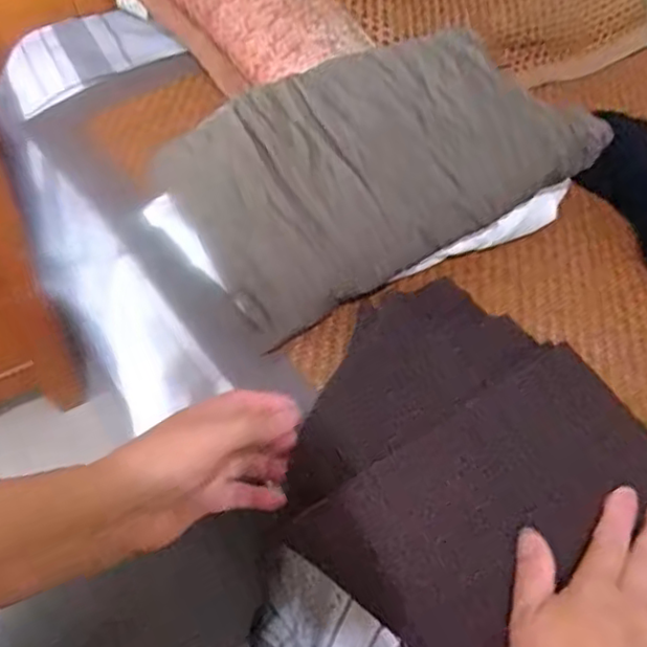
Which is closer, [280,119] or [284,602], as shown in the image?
[280,119]

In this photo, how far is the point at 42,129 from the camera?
0.682 meters

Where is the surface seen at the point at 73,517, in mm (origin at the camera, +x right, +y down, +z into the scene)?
(-128, 99, 345)

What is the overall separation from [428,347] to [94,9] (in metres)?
0.615

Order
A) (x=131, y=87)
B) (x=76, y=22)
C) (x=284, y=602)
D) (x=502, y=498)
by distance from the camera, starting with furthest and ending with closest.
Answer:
(x=76, y=22), (x=131, y=87), (x=284, y=602), (x=502, y=498)

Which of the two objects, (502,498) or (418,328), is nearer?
(502,498)

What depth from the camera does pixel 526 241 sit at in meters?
0.576

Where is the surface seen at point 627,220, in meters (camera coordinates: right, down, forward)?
(0.273, -0.093, 0.608)

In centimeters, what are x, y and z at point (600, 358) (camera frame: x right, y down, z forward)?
(21.5, 2.7, 52.4)

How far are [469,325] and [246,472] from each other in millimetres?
190

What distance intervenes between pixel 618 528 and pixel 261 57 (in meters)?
0.488

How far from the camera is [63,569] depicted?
350 millimetres

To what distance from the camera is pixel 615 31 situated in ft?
2.564

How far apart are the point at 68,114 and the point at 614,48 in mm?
614

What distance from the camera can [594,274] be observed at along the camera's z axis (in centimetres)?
56.7

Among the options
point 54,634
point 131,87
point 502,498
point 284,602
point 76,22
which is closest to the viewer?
point 502,498

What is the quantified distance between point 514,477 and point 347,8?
0.452 meters

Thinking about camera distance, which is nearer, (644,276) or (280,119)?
(280,119)

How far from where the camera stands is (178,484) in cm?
37.1

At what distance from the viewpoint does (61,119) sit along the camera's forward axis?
68.5 centimetres

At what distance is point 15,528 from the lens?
13.25 inches

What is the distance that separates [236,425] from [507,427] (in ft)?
0.602

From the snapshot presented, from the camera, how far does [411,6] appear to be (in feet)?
2.213
